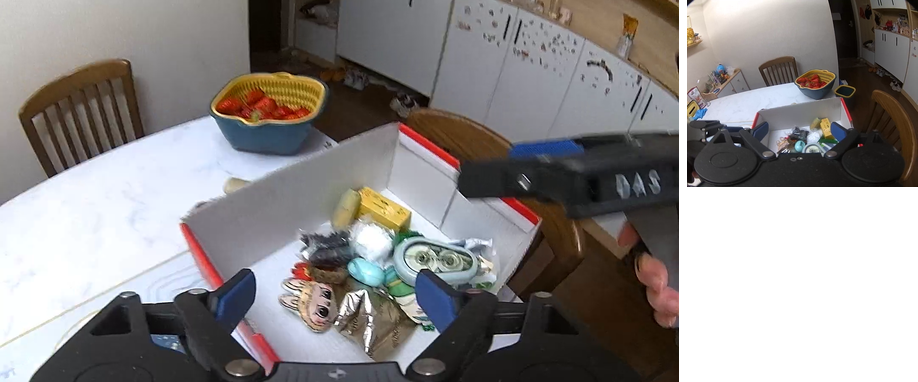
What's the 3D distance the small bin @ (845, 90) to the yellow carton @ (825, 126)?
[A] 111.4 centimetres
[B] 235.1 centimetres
A
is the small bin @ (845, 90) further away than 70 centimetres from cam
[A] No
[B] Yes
B
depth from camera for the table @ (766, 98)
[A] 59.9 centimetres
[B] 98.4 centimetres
A
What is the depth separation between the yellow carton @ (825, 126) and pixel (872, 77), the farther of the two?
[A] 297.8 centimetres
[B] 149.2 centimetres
B
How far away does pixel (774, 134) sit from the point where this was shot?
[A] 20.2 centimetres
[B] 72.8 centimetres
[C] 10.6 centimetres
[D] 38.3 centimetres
D
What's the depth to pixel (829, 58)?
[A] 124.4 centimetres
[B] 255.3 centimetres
A
